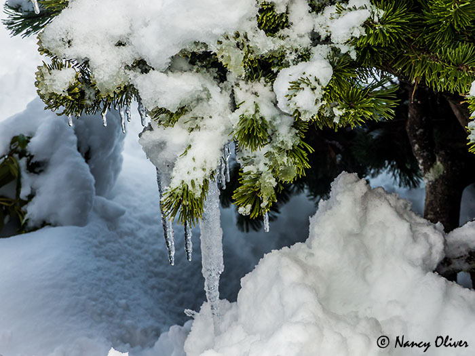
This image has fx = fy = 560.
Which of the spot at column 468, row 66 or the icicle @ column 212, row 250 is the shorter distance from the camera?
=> the spot at column 468, row 66
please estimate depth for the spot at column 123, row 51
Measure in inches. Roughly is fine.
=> 24 inches
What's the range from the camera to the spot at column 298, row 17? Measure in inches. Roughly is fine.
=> 24 inches
